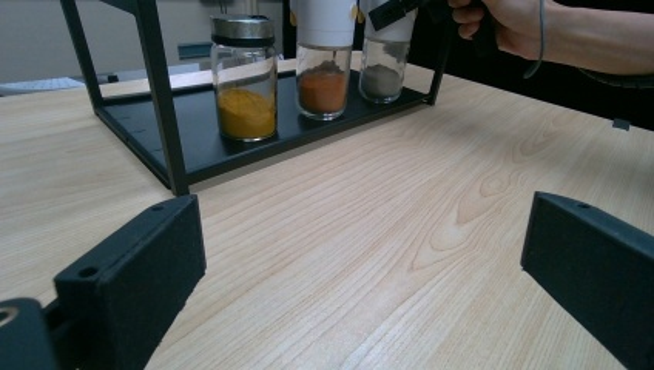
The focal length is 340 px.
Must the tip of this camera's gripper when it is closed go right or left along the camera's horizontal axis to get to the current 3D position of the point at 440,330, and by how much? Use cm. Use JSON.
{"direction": "right", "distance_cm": 5.4}

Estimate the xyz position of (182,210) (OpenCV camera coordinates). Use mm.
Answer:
(-36, 6, 83)

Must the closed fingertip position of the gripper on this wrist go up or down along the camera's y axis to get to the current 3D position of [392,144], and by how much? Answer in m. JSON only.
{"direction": "up", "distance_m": 0.056}

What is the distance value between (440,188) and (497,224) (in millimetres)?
60

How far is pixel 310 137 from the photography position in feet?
1.203

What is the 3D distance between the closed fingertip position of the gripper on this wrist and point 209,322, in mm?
116

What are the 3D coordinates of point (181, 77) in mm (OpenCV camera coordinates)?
(-228, -169, 522)

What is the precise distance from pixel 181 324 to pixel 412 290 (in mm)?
135

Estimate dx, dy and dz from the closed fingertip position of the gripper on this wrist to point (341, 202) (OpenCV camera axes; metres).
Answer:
(0.003, 0.007, 0.169)

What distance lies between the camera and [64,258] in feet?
0.671

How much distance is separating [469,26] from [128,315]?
1.483 ft

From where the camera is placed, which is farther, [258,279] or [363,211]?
[363,211]

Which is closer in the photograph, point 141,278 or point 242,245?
point 141,278

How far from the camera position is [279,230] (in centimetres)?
24.5

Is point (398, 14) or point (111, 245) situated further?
point (398, 14)

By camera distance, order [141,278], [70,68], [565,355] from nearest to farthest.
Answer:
[141,278] < [565,355] < [70,68]

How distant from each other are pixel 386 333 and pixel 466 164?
0.242 metres

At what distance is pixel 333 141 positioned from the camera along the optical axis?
38.3cm

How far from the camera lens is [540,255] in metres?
0.087

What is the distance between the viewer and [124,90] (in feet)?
1.507

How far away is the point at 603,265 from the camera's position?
0.069 meters

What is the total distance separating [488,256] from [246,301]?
0.564 ft

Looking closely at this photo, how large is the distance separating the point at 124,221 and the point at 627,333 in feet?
0.876

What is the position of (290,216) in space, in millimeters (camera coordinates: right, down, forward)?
(-28, 24, 260)

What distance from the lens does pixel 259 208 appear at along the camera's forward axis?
0.265m

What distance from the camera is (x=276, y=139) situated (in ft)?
1.152

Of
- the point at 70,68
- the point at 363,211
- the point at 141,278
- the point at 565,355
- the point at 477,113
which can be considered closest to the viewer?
the point at 141,278
